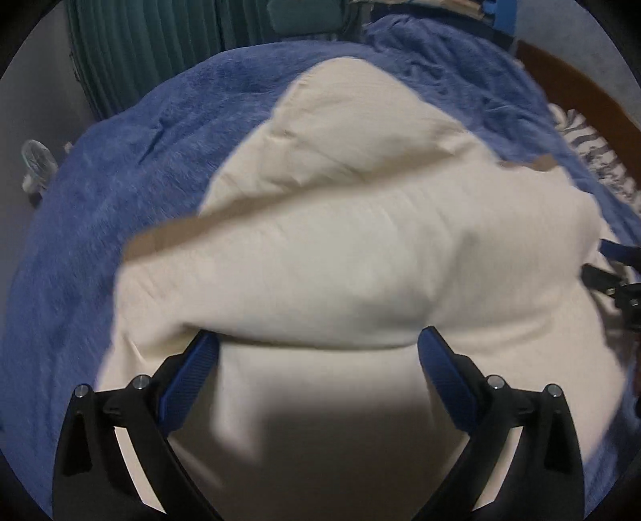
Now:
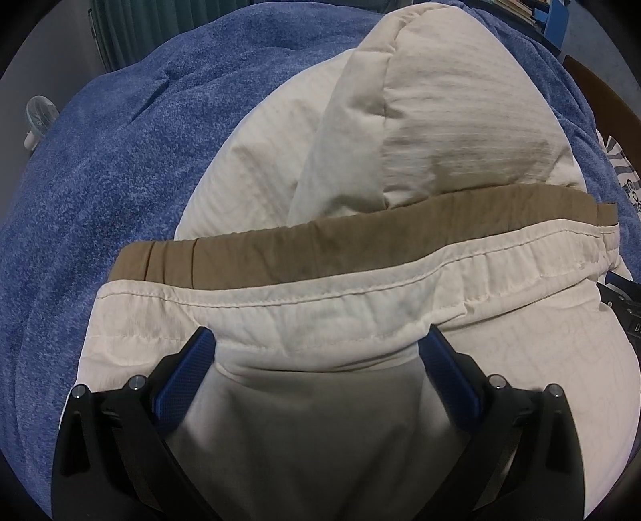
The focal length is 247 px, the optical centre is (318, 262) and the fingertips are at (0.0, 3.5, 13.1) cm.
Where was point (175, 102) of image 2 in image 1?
[177, 151]
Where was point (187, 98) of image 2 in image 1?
[185, 148]
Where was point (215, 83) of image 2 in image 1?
[203, 133]
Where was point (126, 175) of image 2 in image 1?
[150, 208]
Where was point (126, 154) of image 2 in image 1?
[147, 192]
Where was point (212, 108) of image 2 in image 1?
[205, 155]
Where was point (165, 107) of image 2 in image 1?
[170, 155]
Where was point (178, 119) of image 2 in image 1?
[181, 164]
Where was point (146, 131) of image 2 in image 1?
[159, 174]
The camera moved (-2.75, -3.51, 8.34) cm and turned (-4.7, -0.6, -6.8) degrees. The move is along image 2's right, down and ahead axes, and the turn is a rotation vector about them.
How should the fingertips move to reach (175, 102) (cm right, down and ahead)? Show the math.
In image 1: (177, 151)
Lens distortion: too large to triangulate
Estimated depth ≈ 18.0 cm
Right of the camera ≈ -14.6 cm
Down from the camera ≈ -16.3 cm
Offset = (right, down, depth) - fingertips = (-14.6, -16.3, 18.0) - (0.0, 3.5, 13.1) = (-14.6, -19.8, 4.9) cm
Between the fingers? no
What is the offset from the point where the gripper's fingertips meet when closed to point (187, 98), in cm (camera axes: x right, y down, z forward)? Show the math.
In image 1: (185, 148)
Lens distortion: too large to triangulate
Estimated depth ≈ 18.4 cm
Right of the camera ≈ -13.4 cm
Down from the camera ≈ -16.7 cm
Offset = (right, down, depth) - fingertips = (-13.4, -16.7, 18.4) - (0.0, 3.5, 13.1) = (-13.4, -20.2, 5.3) cm
Between the fingers? no
